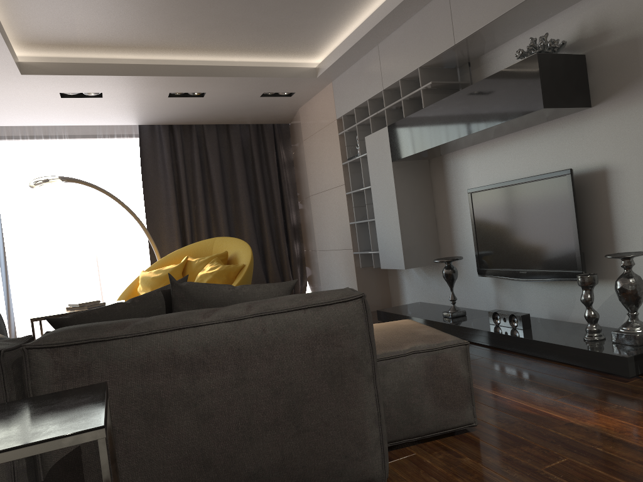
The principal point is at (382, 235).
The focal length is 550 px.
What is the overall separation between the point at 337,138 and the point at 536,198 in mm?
2845

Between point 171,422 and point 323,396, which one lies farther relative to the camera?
point 323,396

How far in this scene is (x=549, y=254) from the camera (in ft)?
11.8

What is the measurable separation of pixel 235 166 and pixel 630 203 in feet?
18.2

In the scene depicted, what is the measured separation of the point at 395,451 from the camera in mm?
2194

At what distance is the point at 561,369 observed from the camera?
9.90 feet

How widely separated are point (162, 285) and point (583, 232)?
400cm

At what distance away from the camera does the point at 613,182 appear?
10.7ft

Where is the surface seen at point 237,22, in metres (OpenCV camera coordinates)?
(-1.17, -1.73, 4.49)

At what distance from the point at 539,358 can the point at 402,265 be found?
6.10ft

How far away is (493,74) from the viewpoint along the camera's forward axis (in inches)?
139

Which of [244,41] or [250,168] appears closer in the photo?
[244,41]

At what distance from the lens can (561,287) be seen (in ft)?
12.3

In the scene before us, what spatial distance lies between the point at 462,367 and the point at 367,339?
588mm

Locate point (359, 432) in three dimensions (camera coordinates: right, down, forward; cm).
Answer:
(-8, 65, 182)

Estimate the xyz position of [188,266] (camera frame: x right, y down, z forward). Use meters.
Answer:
(-1.99, 0.32, 5.65)

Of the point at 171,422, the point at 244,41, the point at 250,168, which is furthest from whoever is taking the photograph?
the point at 250,168

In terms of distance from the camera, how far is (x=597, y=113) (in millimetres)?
3302

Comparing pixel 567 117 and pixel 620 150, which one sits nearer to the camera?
pixel 620 150

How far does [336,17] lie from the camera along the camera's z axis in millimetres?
4629

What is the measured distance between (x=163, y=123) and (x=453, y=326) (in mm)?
4731

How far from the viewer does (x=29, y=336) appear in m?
1.80

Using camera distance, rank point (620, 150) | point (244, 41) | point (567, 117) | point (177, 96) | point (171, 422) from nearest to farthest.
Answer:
point (171, 422) < point (620, 150) < point (567, 117) < point (244, 41) < point (177, 96)
